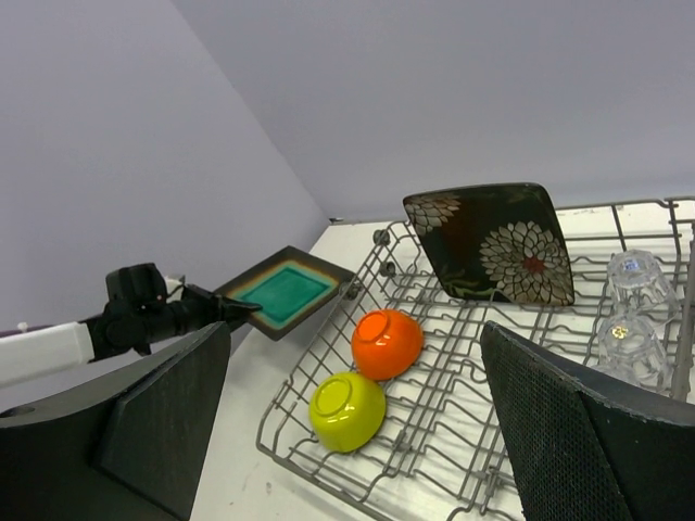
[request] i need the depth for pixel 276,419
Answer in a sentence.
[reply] Pixel 276,419 has a depth from the camera of 27.1 in.
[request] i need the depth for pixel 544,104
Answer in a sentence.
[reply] Pixel 544,104 has a depth from the camera of 24.2 in.
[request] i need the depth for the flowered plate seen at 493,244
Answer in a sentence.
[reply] The flowered plate seen at 493,244 has a depth from the camera of 21.9 in.
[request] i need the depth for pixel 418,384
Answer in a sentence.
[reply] Pixel 418,384 has a depth from the camera of 23.1 in.
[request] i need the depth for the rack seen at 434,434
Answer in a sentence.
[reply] The rack seen at 434,434 has a depth from the camera of 20.6 in.
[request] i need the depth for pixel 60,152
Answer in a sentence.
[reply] Pixel 60,152 has a depth from the camera of 28.4 in.
